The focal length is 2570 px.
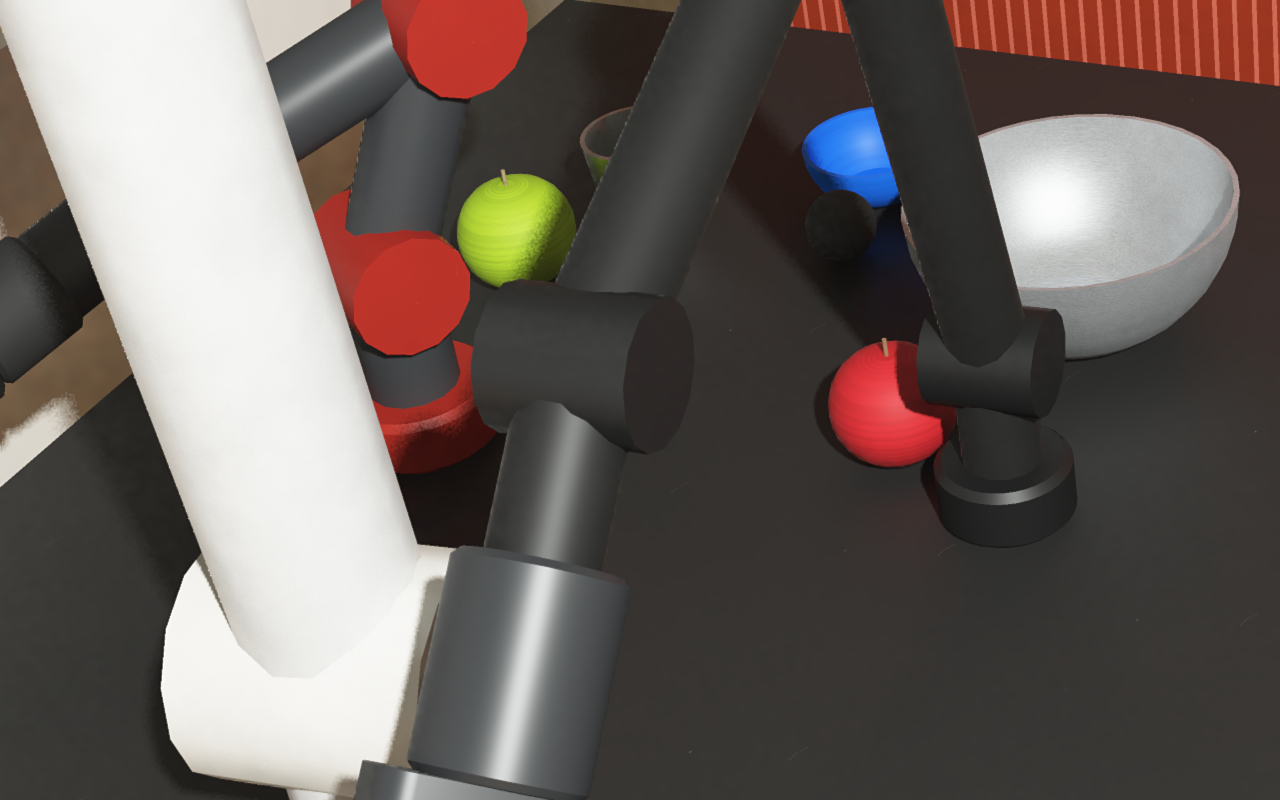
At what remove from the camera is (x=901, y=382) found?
133.7 centimetres

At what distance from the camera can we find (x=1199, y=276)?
1368mm

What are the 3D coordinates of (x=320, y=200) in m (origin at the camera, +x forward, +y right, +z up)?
(1.884, -0.235, 0.146)

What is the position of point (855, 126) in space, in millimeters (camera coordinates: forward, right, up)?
(1627, 137, 173)

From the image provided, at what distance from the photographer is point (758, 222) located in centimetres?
160.5

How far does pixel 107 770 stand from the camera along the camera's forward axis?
128.2 centimetres

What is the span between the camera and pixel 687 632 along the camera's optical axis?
129.3cm

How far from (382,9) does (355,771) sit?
1.604ft

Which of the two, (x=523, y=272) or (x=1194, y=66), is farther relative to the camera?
(x=1194, y=66)

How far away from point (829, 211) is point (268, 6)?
0.489 m

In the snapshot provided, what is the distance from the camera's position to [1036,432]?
4.228 feet

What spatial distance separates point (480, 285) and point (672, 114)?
2.286 ft

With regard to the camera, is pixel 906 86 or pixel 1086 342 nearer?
pixel 906 86

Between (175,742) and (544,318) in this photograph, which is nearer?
(544,318)

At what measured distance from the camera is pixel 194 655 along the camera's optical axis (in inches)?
39.75

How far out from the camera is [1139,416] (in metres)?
1.376

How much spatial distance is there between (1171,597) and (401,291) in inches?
17.22

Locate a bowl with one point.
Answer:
[1109, 222]
